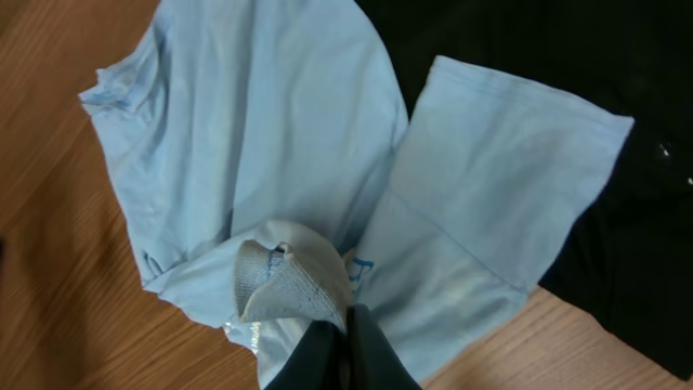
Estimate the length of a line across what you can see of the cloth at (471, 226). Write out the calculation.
Real size ≈ 15.5 cm
Opposite edges: (386, 189), (552, 261)
Size in the image = √((552 - 386)² + (261 - 189)²) = 181 px
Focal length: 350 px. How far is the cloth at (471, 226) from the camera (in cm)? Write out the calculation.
Distance from the camera = focal length · real size / size in the image = 350 · 15.5 / 181 = 30.0 cm
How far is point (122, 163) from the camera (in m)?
0.396
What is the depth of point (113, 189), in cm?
40.3
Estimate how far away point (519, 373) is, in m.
0.329
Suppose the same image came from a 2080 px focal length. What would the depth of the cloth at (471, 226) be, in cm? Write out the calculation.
Distance from the camera = focal length · real size / size in the image = 2080 · 15.5 / 181 = 178.1 cm
